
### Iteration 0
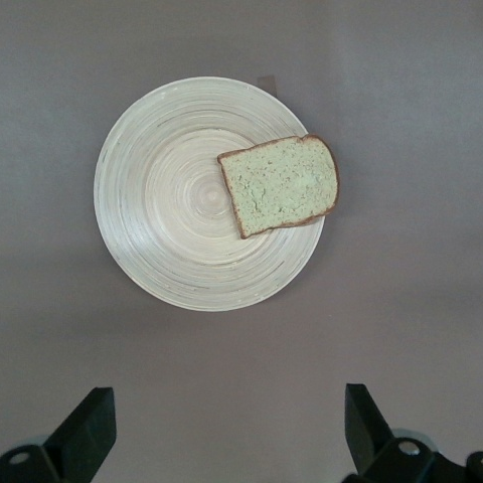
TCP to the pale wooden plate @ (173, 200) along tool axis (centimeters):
37.8
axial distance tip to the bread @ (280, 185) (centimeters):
34.2

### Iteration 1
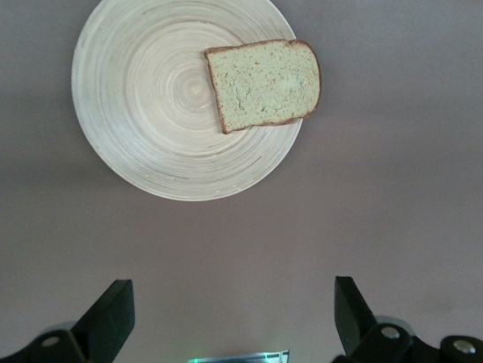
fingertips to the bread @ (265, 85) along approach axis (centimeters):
29.8
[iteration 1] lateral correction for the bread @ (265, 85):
right
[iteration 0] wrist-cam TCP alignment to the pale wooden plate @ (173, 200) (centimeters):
10.4 left, 9.1 up
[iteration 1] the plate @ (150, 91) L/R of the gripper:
left
